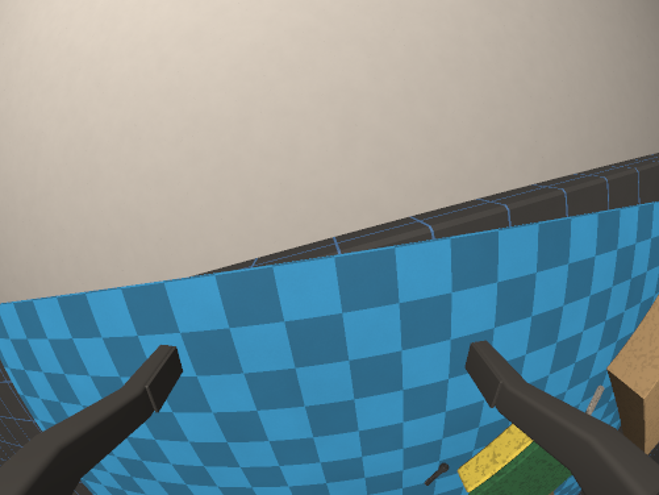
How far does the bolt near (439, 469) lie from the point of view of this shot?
15.1 cm

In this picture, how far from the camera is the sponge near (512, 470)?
12.6 cm

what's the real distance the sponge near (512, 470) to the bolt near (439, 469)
4.6 cm

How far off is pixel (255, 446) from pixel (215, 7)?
97.0 cm

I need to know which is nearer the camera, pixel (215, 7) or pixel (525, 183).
Pixel (215, 7)

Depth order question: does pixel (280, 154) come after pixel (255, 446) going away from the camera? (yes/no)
Yes

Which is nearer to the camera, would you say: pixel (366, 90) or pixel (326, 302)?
Pixel (326, 302)

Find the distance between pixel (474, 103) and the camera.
76.1 cm

